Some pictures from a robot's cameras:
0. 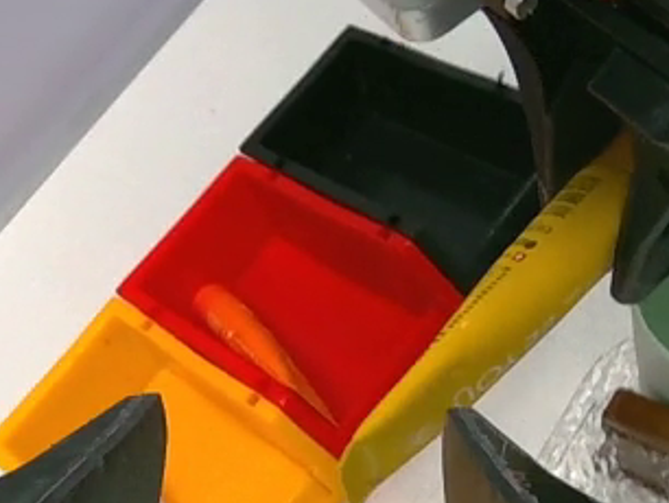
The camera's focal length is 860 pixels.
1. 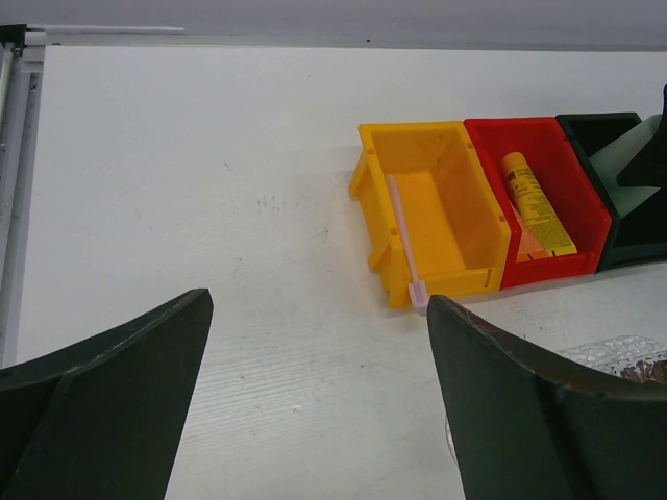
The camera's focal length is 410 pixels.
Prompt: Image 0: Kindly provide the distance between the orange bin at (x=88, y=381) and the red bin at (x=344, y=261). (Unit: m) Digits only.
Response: 0.178

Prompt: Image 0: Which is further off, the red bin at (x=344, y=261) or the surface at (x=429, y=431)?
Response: red bin at (x=344, y=261)

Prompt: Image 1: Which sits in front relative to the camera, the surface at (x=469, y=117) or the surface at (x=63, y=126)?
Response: surface at (x=63, y=126)

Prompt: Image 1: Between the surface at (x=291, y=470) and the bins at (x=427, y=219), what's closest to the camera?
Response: surface at (x=291, y=470)

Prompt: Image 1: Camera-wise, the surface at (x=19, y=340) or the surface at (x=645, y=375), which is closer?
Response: surface at (x=19, y=340)

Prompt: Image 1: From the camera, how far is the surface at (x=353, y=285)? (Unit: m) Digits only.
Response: 0.419

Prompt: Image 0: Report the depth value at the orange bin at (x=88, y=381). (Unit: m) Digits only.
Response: 0.521

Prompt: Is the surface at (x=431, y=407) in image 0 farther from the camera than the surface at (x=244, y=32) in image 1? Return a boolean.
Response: false

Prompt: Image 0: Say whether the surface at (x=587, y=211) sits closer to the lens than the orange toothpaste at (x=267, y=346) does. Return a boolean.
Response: true

